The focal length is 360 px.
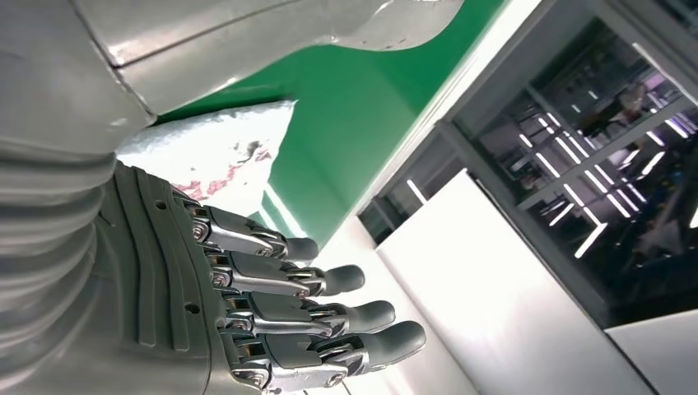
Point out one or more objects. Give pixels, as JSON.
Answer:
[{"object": "parcel", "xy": [205, 151]}]

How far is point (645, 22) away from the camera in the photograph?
173.3 cm
